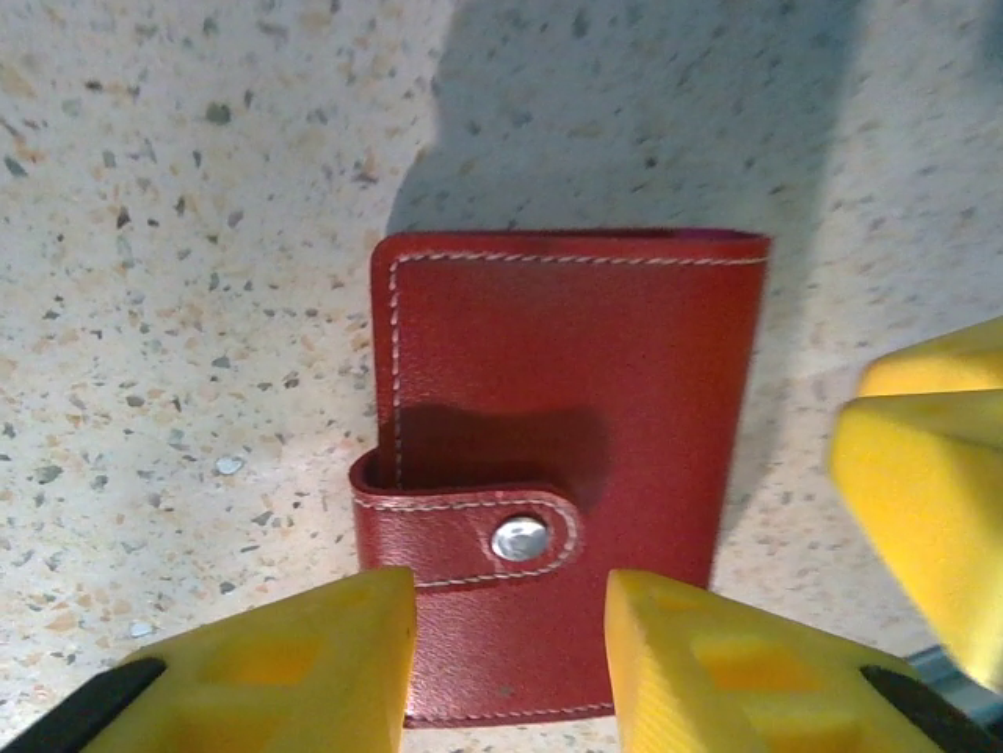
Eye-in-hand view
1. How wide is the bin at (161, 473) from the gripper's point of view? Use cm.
Not in the image.
